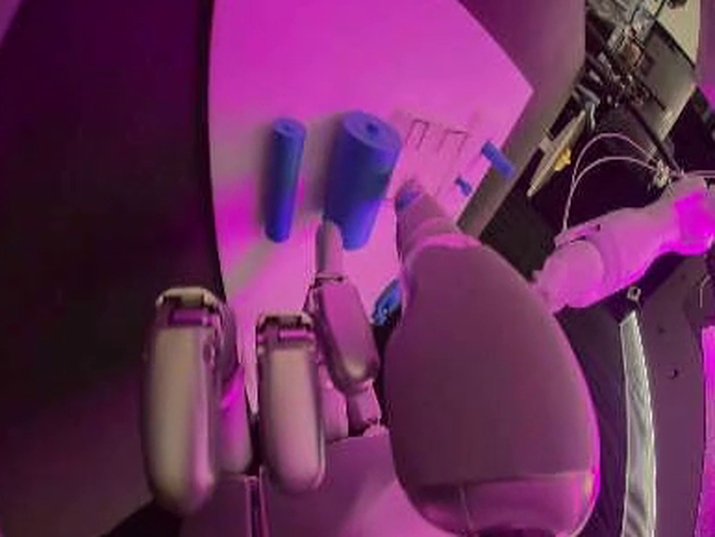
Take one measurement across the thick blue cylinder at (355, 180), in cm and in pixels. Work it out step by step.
Physical span ≈ 3.2 cm
Edge pixels: (329, 171), (385, 191)
Span in the image = sqrt((385 - 329)^2 + (191 - 171)^2) = 59 px
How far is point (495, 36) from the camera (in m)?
0.153
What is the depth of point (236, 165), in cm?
9.3
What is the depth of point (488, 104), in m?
0.221
